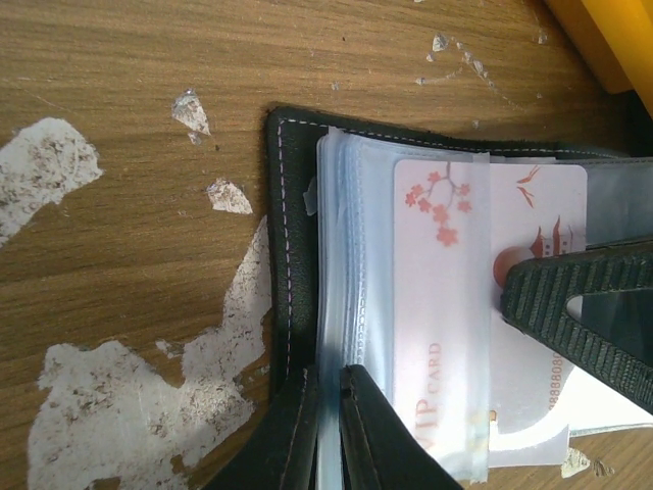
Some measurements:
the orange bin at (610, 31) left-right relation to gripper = right
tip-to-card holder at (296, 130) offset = 1 cm to the left / 6 cm up / 3 cm forward
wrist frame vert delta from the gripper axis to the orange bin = 8 cm up
